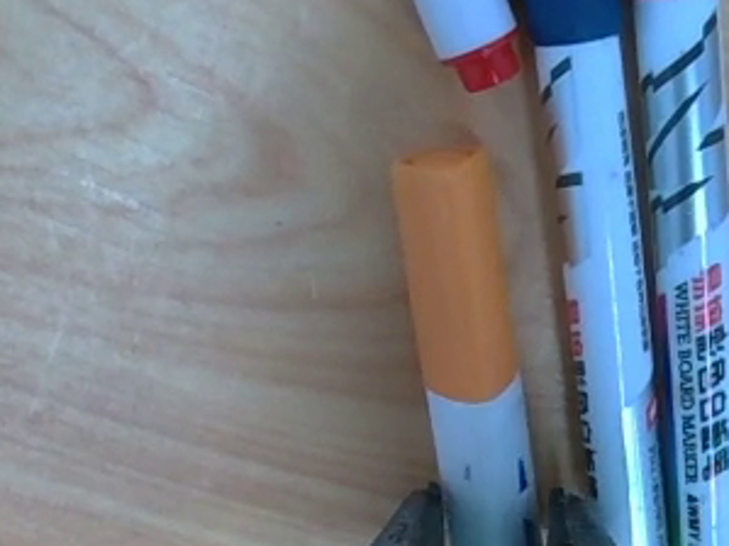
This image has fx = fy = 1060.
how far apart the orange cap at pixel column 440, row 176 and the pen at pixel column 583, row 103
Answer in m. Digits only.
0.019
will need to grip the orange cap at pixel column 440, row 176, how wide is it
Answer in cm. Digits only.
1.2
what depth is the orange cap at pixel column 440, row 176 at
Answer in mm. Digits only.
122
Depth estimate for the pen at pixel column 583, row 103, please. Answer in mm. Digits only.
122
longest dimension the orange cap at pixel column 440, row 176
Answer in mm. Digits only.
31
